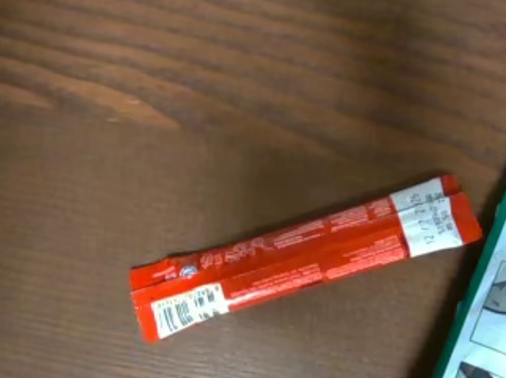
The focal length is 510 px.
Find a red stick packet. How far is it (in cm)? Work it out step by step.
Location: (191, 287)
Edges: (134, 308), (468, 203)
Span in the image = √((468 - 134)² + (308 - 203)²) = 350 px
Physical span ≈ 15.7 cm
Depth = focal length × physical span / span in the image = 510 × 15.7 / 350 = 22.9 cm
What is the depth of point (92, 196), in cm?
23.6
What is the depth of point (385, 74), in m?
0.246
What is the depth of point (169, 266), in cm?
22.9
